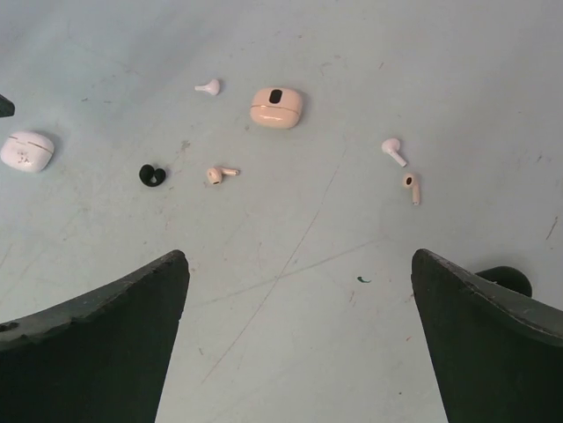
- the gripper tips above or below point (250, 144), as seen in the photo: Below.
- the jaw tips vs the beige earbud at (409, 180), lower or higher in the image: Lower.
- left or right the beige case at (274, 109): Left.
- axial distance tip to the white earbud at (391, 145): 213 millimeters.
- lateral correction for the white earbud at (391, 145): Right.
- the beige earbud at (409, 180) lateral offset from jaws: 107 millimeters right.
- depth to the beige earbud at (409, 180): 367 millimeters.
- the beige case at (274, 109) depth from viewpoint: 393 millimeters.
